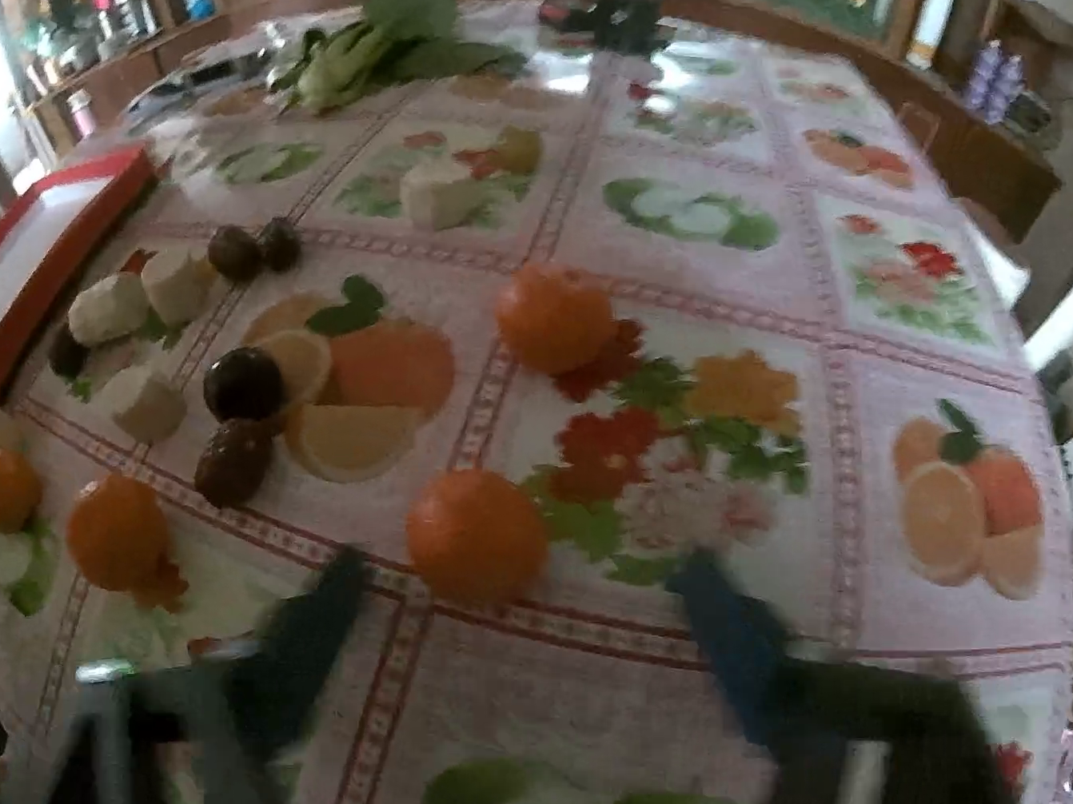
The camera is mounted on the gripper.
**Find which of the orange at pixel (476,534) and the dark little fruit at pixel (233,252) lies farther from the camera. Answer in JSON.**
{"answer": "dark little fruit"}

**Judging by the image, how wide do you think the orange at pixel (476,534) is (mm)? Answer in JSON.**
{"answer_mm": 32}

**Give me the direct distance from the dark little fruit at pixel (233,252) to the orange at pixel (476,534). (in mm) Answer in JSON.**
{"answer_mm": 157}

